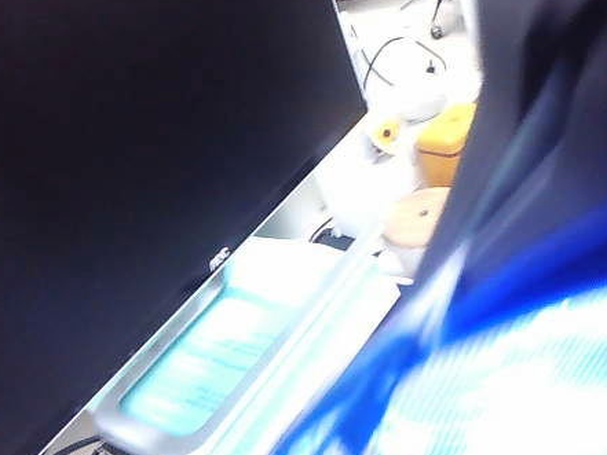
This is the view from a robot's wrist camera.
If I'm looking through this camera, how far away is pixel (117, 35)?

Maybe 17.5 in.

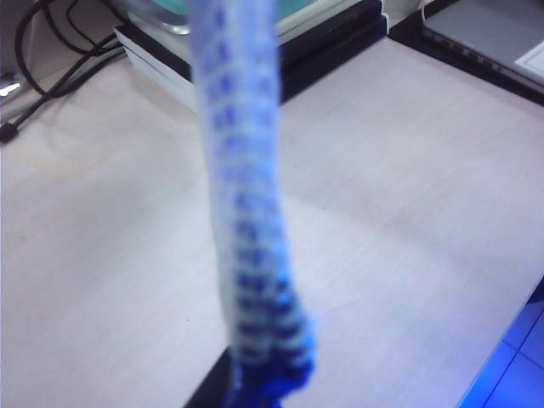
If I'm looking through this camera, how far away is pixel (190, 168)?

Maybe 16.2 in.

